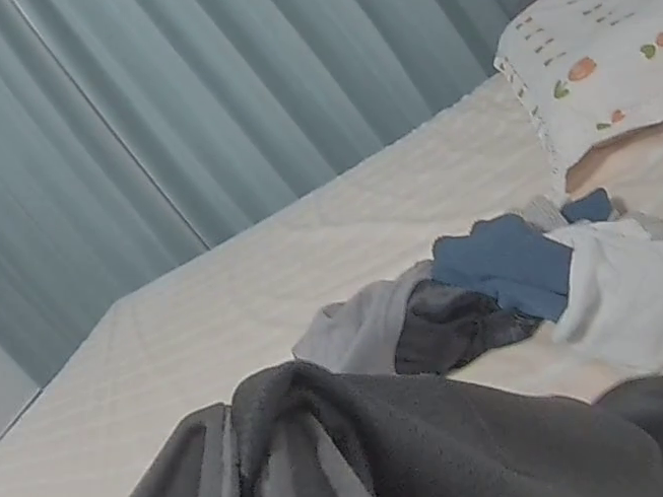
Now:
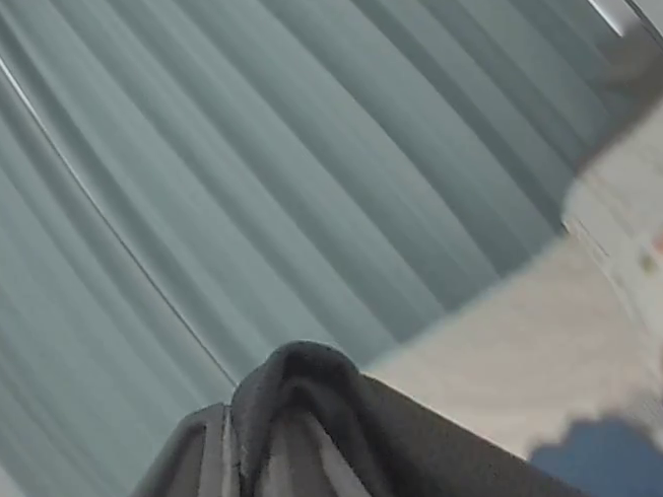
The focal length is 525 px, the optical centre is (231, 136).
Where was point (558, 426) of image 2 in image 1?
[464, 230]
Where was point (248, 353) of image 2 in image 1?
[192, 181]
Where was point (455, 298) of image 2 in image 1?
[390, 132]
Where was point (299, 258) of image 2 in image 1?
[241, 88]
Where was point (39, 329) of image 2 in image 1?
out of view
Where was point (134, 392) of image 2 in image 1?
[86, 222]
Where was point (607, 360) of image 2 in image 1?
[517, 178]
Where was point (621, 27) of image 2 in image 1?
out of view
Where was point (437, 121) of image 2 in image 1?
out of view
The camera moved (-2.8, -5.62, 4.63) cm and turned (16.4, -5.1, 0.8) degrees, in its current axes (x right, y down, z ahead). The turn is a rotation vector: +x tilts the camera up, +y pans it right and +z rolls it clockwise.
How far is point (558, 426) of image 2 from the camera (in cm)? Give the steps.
In image 1: (464, 230)
Lens distortion: too large to triangulate
Depth by eye ≈ 57.3 cm
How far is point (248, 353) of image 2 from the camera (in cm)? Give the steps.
In image 1: (192, 181)
Lens distortion: too large to triangulate
Depth by eye ≈ 179.3 cm
